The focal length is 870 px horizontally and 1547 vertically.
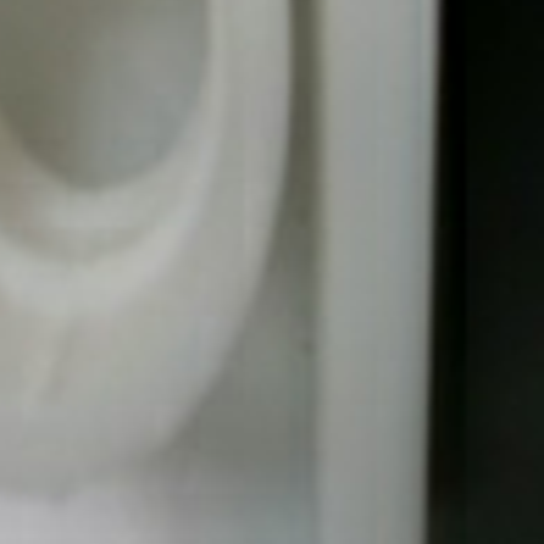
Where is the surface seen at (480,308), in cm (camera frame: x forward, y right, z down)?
(9.4, 2.2, 0.2)

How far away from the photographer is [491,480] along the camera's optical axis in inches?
3.83

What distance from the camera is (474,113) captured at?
0.294 feet

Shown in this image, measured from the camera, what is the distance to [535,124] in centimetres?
8.9

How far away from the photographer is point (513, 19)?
87mm

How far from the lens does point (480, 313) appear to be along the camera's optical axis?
3.70 inches

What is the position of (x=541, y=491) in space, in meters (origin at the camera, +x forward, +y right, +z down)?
(0.098, 0.030, 0.014)

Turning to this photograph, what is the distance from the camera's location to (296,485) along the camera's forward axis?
0.108 meters

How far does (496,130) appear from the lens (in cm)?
8.9

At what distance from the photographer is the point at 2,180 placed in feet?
0.322

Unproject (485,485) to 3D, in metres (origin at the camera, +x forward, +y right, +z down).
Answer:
(0.098, 0.024, 0.014)

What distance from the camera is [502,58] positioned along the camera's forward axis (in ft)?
0.289
